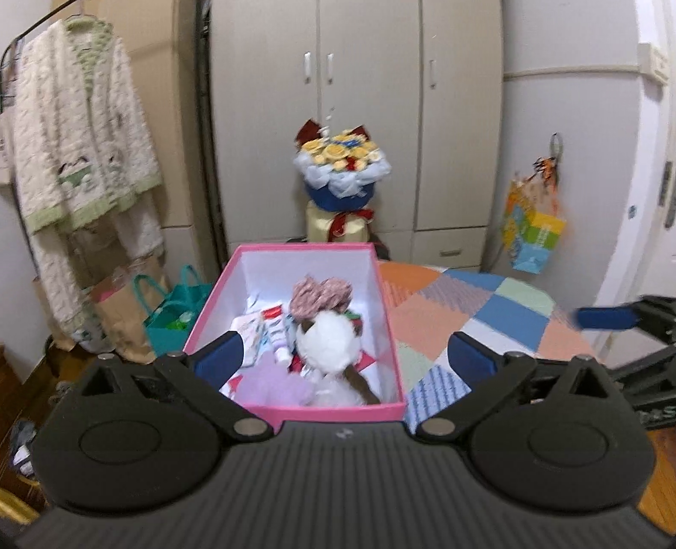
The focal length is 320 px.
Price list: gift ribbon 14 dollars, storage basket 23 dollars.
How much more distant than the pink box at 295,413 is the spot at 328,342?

0.128 m.

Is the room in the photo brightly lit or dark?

Brightly lit

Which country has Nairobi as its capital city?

Nairobi is the capital city of Kenya.

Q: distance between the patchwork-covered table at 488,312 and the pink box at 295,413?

0.399 m.

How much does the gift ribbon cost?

14 dollars

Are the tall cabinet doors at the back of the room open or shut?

Shut

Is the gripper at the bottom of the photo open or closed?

The gripper is open, with its two blue-padded fingers spread apart.

